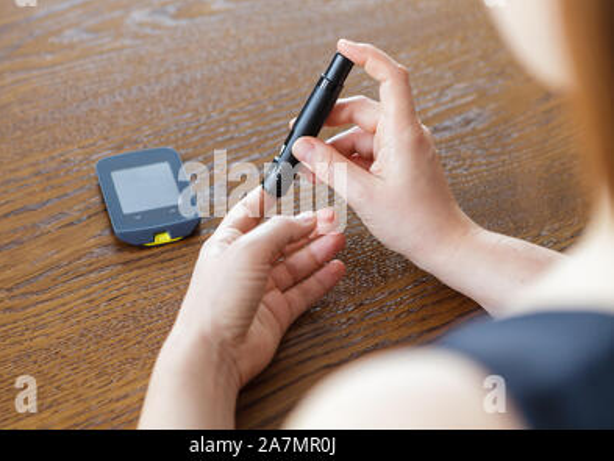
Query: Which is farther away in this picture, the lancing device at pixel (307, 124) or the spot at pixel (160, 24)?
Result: the spot at pixel (160, 24)
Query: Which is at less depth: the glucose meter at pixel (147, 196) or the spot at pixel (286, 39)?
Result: the glucose meter at pixel (147, 196)
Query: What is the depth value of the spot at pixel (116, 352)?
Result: 0.665 meters
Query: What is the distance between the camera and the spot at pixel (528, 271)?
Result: 0.688 meters
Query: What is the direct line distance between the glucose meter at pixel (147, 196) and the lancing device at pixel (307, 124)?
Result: 0.113 meters
